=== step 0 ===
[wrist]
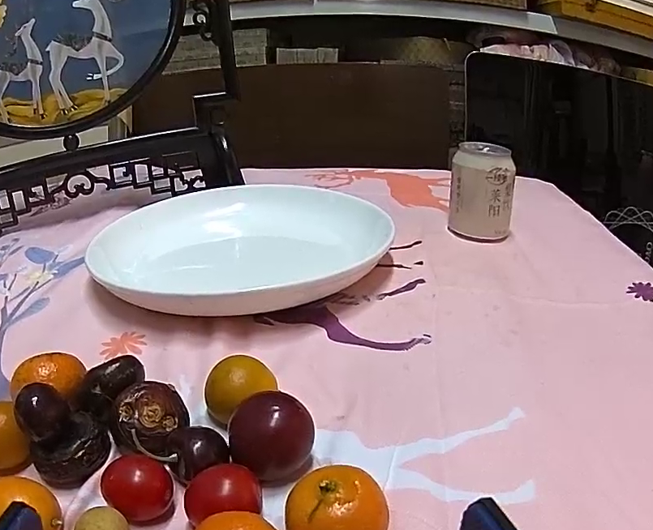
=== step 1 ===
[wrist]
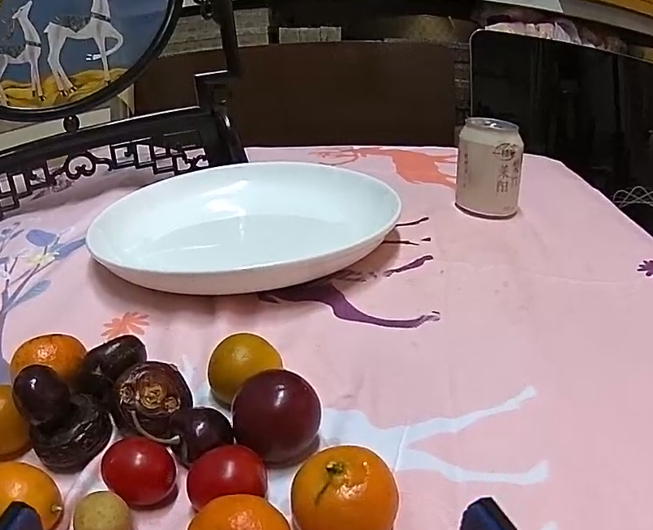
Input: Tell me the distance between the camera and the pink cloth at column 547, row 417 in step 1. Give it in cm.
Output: about 22.9 cm
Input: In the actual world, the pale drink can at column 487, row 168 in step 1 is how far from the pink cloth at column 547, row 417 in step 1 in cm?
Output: about 28.5 cm
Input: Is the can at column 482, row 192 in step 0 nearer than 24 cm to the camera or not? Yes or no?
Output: no
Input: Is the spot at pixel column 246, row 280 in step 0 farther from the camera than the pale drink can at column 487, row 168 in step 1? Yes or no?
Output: no
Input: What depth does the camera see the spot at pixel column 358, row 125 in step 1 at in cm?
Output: about 123.6 cm
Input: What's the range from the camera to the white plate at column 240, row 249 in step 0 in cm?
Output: about 45.0 cm
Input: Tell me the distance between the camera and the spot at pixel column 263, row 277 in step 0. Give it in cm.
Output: about 39.5 cm
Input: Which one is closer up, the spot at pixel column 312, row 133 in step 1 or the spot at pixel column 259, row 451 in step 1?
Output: the spot at pixel column 259, row 451 in step 1
